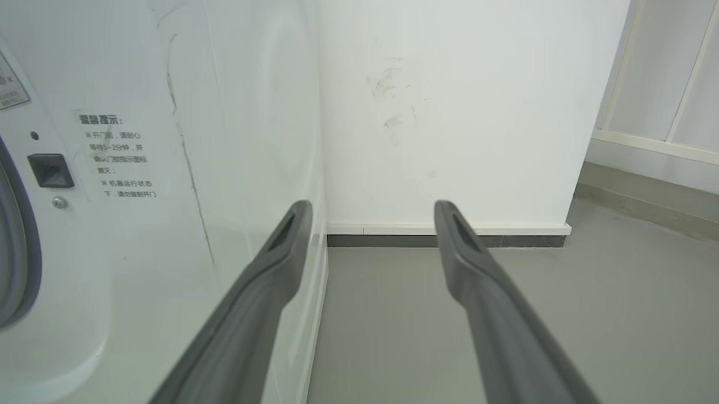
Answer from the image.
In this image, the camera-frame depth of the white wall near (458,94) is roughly 73.7cm.
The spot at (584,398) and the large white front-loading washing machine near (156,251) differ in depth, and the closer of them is the spot at (584,398).
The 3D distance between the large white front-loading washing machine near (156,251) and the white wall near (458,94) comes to 71.3cm.
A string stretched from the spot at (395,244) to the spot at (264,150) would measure 67.5cm.
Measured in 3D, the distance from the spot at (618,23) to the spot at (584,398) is 91.8cm.
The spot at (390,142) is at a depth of 79.7cm.
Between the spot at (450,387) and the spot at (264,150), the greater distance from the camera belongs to the spot at (450,387).
